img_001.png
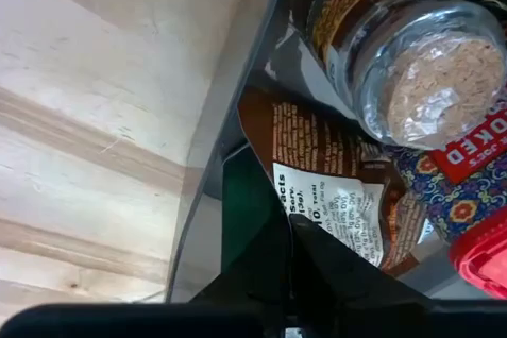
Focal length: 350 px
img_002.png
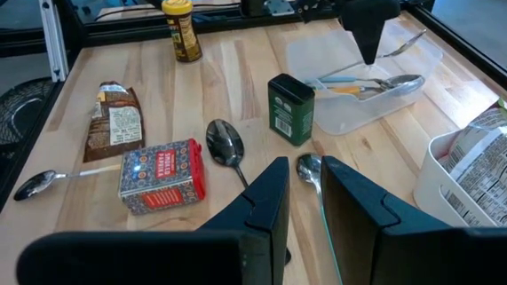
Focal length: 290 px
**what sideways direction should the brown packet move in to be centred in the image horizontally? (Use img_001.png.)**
left

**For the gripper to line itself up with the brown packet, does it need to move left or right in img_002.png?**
left

